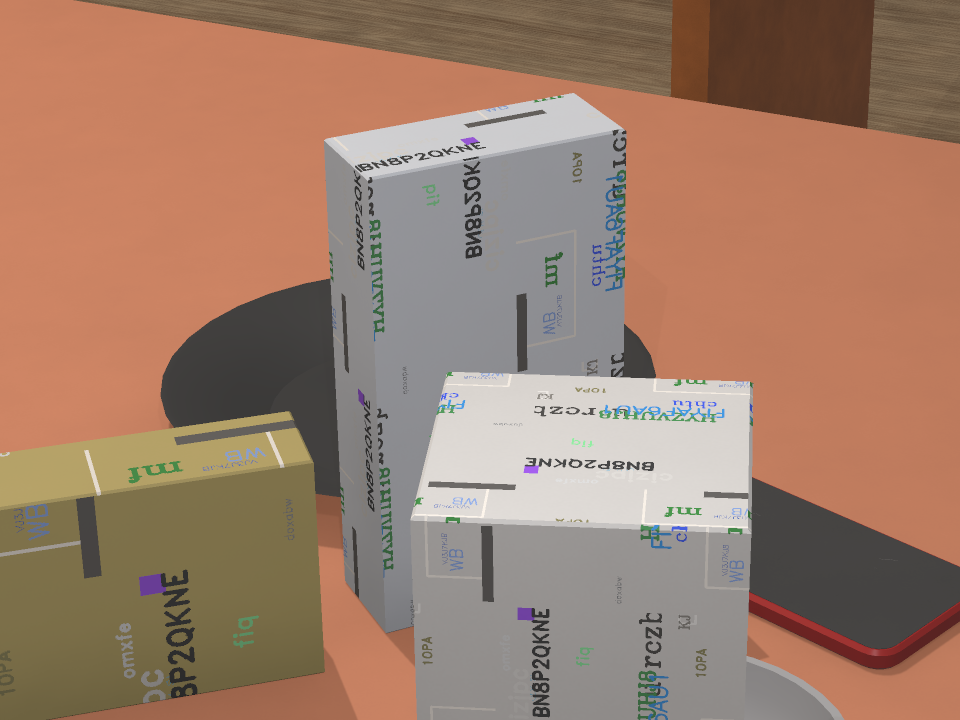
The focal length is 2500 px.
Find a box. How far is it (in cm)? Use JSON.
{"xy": [460, 291], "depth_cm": 84.7}
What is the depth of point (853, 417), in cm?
103.3
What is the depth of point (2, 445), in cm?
102.3
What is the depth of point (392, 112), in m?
1.34
